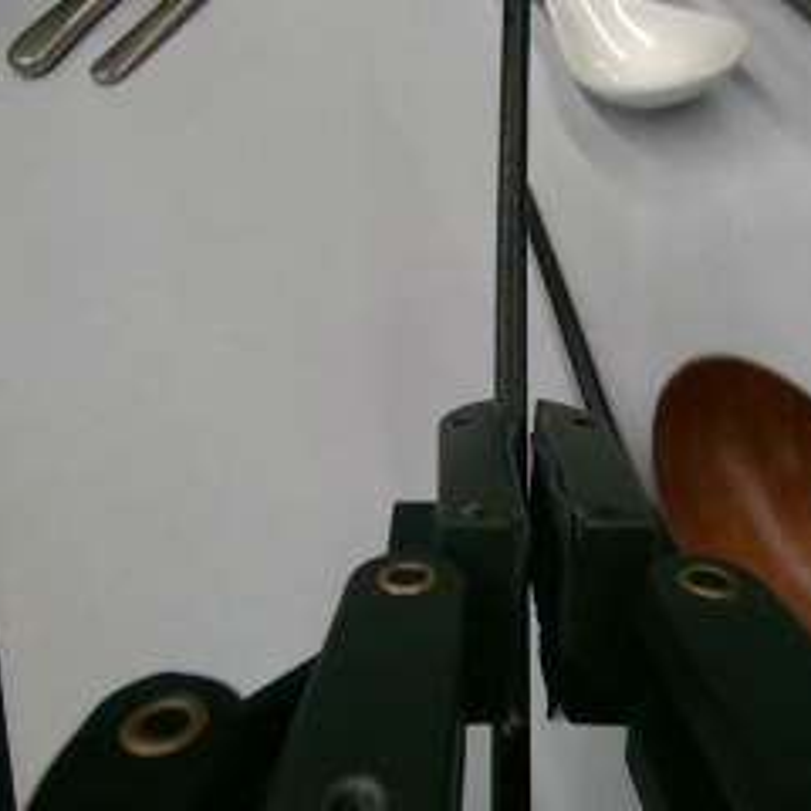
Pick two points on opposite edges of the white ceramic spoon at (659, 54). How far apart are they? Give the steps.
Actual size ≈ 4.9 cm
Edges: (562, 54), (741, 54)
Size in pixels = 741 − 562 = 179 px
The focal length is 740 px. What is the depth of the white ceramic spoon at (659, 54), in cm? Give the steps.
Depth = focal length × actual size / size in pixels = 740 × 4.9 / 179 = 20.3 cm
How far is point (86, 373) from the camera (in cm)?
19.1
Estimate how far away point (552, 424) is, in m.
0.10
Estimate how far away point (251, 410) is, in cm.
17.8
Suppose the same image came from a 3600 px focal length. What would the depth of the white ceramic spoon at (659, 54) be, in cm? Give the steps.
Depth = focal length × actual size / size in pixels = 3600 × 4.9 / 179 = 98.5 cm
